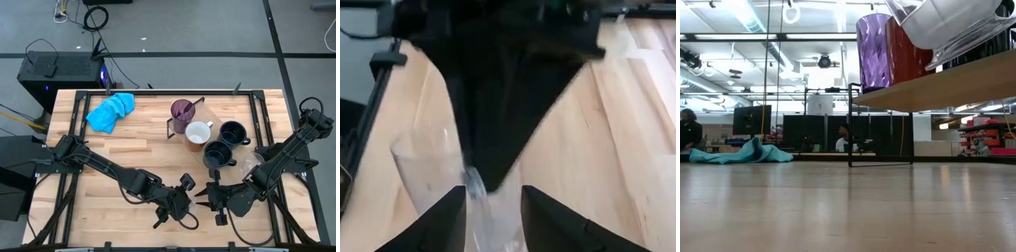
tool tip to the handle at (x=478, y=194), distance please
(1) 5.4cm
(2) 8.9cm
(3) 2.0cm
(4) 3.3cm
(3)
